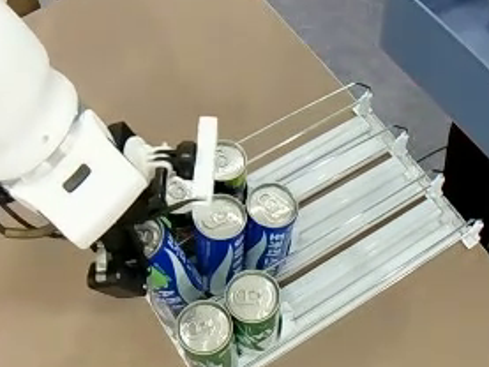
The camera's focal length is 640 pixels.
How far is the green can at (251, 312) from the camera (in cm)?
58.8
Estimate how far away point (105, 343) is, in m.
0.69
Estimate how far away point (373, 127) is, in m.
0.83
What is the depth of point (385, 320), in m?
0.72
